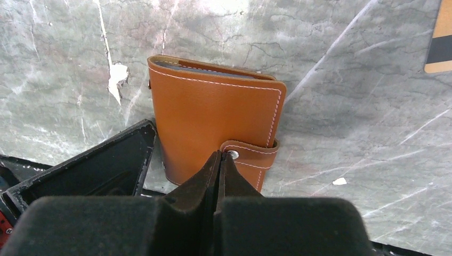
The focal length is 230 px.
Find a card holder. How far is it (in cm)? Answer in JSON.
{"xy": [217, 102], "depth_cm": 13.1}
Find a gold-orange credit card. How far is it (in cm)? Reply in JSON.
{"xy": [438, 63], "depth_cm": 11.2}
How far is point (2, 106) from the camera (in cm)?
19.0
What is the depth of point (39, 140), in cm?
21.0
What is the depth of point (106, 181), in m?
0.137
